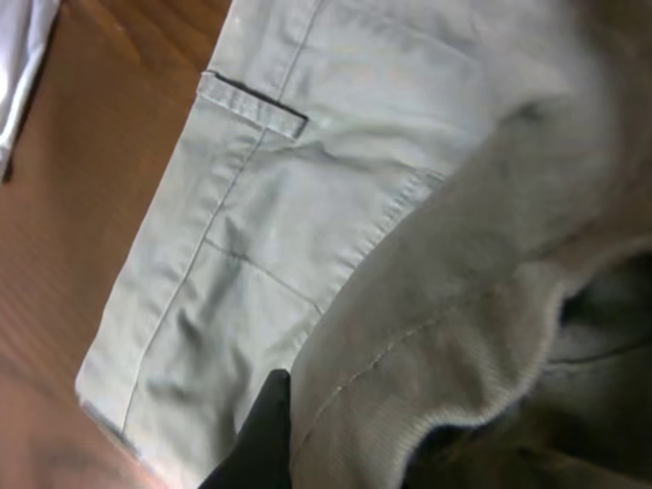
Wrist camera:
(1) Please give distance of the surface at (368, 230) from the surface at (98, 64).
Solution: 184 millimeters
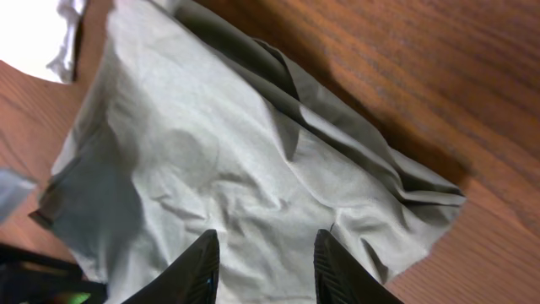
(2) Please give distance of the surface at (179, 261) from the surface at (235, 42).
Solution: 180 millimeters
